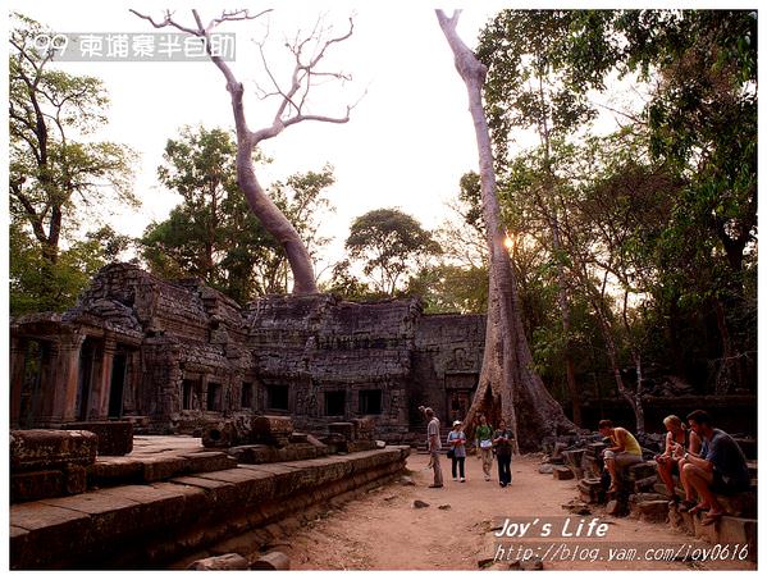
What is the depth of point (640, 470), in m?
6.225
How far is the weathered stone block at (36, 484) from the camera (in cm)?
339.3
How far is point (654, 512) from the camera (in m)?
5.439
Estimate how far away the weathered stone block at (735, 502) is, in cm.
403.9
